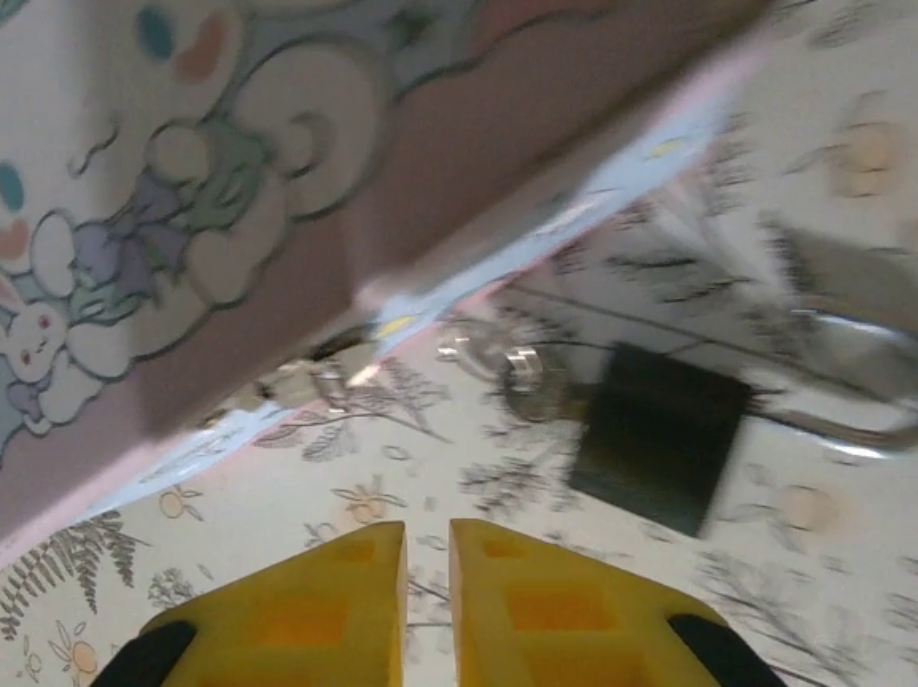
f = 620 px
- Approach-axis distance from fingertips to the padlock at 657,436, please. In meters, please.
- 0.027 m in the pointing direction.
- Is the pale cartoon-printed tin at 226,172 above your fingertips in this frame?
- Yes.
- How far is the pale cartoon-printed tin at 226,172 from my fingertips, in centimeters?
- My estimate: 6.1 cm.
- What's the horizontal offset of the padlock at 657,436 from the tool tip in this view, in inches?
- Something like 1.7 in to the right.
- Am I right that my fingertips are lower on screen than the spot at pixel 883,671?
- No.
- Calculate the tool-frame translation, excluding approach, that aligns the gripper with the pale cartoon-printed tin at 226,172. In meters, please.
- The gripper should go 0.025 m to the left and 0.055 m up.
